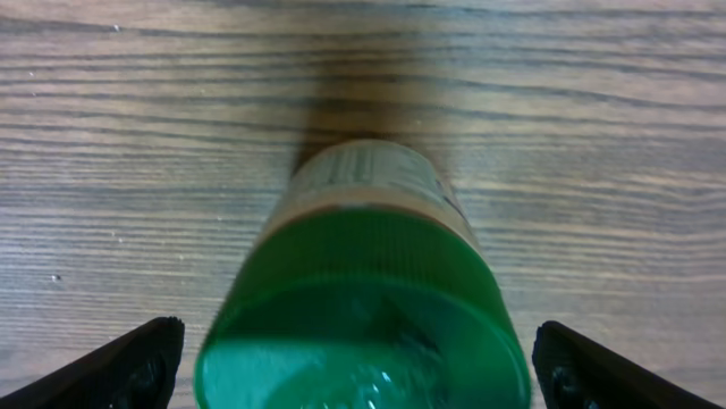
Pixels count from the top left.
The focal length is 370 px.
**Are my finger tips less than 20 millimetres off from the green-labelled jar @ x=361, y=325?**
No.

